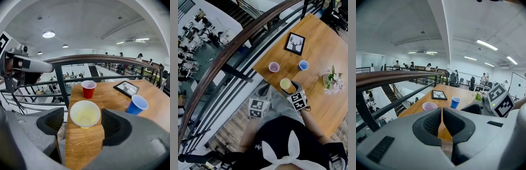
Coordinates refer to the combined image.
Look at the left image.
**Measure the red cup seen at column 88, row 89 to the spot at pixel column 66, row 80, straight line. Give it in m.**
0.359 metres

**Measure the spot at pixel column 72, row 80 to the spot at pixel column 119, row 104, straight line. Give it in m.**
0.441 metres

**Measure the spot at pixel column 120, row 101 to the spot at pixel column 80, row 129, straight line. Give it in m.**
0.233 metres

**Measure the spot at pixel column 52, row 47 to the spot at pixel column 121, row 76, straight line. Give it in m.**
5.995 metres

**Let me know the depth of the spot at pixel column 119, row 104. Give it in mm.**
219 millimetres

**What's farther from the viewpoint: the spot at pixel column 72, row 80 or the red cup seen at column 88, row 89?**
the spot at pixel column 72, row 80

